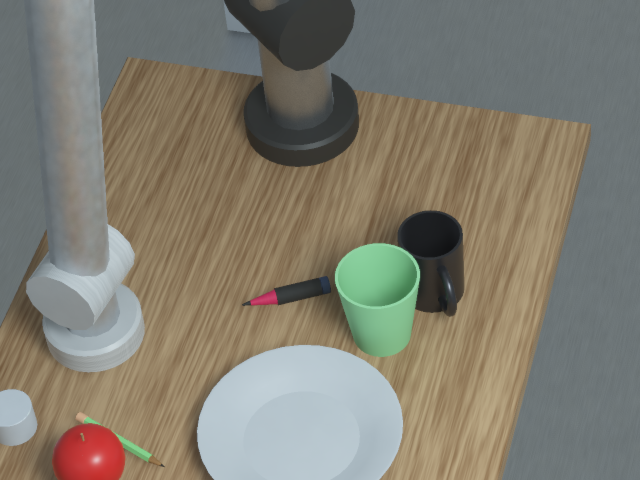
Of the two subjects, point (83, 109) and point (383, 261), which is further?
point (383, 261)

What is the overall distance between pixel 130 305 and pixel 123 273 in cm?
6.3

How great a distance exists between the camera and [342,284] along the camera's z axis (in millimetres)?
2081

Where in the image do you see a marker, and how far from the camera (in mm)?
[293, 292], 2154 mm

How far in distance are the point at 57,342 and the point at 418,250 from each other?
0.388m

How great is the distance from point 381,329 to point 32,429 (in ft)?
1.201

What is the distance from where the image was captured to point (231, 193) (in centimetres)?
227.5

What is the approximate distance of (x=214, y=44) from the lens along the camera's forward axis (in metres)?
3.605

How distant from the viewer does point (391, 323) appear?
2059mm

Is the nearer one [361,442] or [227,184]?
[361,442]

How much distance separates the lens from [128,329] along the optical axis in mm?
2115

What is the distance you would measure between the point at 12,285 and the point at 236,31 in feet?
2.154

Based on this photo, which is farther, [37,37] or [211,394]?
[211,394]

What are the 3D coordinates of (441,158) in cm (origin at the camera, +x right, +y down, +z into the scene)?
(13.5, -9.1, 228.6)

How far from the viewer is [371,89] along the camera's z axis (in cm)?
350.4

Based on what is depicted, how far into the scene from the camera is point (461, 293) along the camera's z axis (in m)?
2.149

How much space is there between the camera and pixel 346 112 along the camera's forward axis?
2.295 metres

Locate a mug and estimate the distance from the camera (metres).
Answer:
(435, 259), 2.079 metres

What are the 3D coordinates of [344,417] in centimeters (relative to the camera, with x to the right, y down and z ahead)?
(2.5, 17.8, 206.0)
